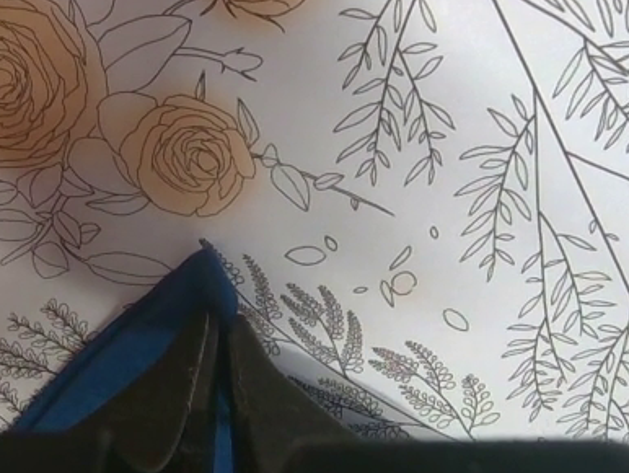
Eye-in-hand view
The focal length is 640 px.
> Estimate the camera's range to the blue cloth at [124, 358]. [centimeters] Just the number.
15.2
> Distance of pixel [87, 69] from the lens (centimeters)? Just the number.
12.4
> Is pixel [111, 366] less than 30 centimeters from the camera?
Yes.
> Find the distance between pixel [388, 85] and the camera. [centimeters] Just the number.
13.1
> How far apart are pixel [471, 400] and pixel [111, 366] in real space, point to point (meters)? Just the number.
0.091
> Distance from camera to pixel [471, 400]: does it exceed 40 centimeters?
No.
